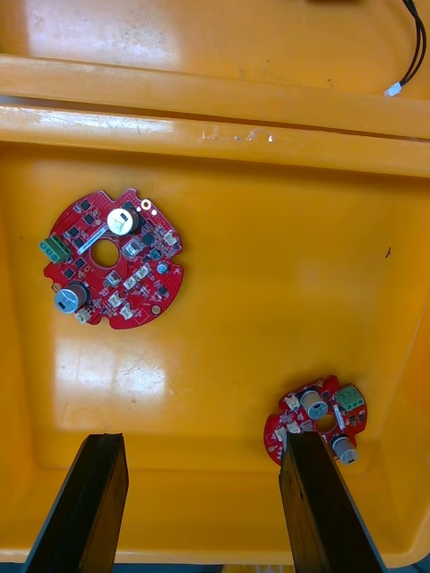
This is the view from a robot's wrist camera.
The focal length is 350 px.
The z-distance from the camera to point (338, 154) is 0.16 m.
The distance between the lens and point (385, 193) is 0.23 m.
Along the camera's viewing axis, point (304, 111) is 0.15 m out.
Between point (301, 64) and point (196, 497), the more distant from the lens is point (196, 497).
